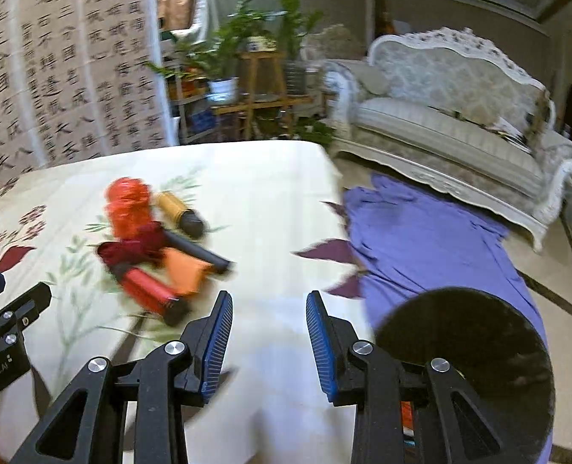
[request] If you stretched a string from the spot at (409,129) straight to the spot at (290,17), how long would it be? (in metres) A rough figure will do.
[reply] About 0.91 metres
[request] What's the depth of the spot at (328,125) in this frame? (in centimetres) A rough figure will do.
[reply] About 166 centimetres
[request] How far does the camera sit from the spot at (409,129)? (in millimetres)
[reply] About 1316 millimetres
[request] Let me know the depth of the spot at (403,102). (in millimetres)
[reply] About 1435 millimetres
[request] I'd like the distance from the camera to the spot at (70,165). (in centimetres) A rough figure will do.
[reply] About 41 centimetres
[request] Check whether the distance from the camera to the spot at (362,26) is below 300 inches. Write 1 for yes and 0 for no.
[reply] 1
